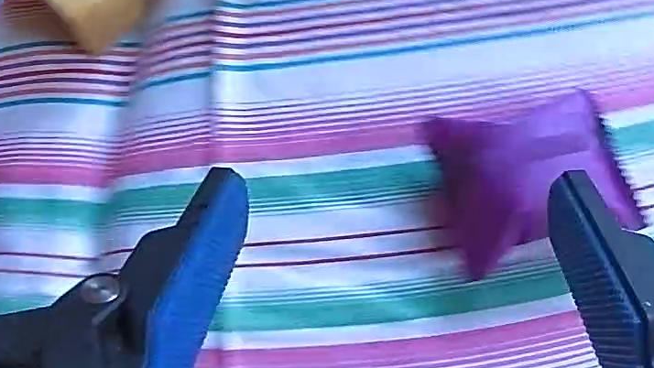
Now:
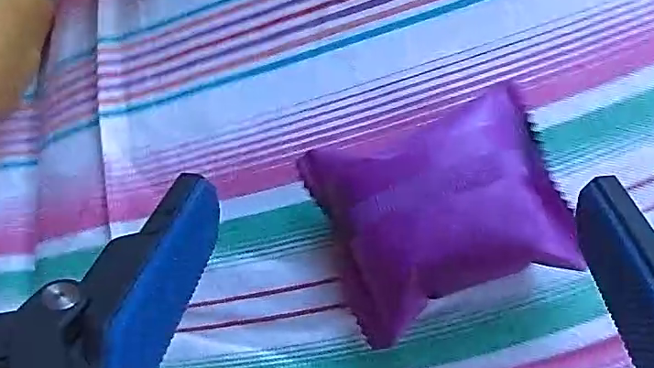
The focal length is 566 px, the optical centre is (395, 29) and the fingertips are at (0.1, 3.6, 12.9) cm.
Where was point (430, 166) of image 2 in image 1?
[535, 135]
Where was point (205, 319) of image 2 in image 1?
[303, 255]
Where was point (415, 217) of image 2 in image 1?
[521, 171]
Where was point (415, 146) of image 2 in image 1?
[519, 123]
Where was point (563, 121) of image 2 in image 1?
[620, 126]
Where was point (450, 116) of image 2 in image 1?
[540, 109]
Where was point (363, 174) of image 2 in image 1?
[481, 134]
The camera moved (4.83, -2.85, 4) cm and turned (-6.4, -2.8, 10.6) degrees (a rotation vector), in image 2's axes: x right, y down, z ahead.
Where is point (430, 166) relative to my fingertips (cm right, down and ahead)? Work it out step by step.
Same point in image 1: (535, 135)
Lens distortion: small
Corrected for the turn = (535, 135) rotated by (6.4, 2.8, -10.6) degrees = (574, 42)
Parallax in x = 574 − 430 = 144 px
Pixels from centre = 574 − 395 = 179 px
Depth = (focal length × move right − pixels from centre × move ahead) / parallax = (566 × 4.83 − 179 × 4) / 144 = (2733.78 − 716) / 144 = 2017.78 / 144 = 14.0 cm
Right of the camera = (x − centre x) × depth / focal length = (430 − 395) × 14.0 / 566 = 0.9 cm
Down from the camera = (y − centre y) × depth / focal length = (166 − 29) × 14.0 / 566 = 3.4 cm
Offset = (right, down, depth) − fingertips = (0.9, 3.4, 14.0) − (0.1, 3.6, 12.9) = (0.8, -0.2, 1.1) cm
Is that point where the fingertips would close? maybe
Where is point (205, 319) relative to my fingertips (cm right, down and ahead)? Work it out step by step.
Same point in image 1: (303, 255)
Lens distortion: too large to triangulate
Depth ≈ 15.0 cm
Right of the camera ≈ -5.8 cm
Down from the camera ≈ 8.9 cm
Offset = (right, down, depth) − fingertips = (-5.8, 8.9, 15.0) − (0.1, 3.6, 12.9) = (-5.9, 5.3, 2.1) cm
Is that point where the fingertips would close? no
